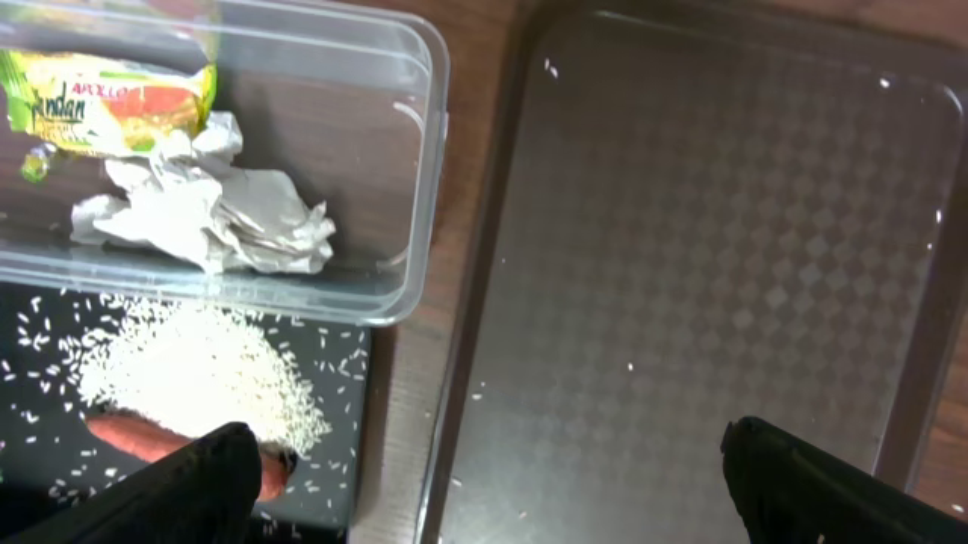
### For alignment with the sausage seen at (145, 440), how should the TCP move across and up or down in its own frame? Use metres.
Left by 0.217 metres and down by 0.160 metres

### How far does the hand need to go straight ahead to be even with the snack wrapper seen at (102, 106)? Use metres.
0.221 metres

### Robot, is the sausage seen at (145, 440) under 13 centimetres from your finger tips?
No

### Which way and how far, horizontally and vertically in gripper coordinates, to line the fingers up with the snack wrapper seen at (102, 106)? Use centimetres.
Left by 22.1 centimetres and up by 3.5 centimetres

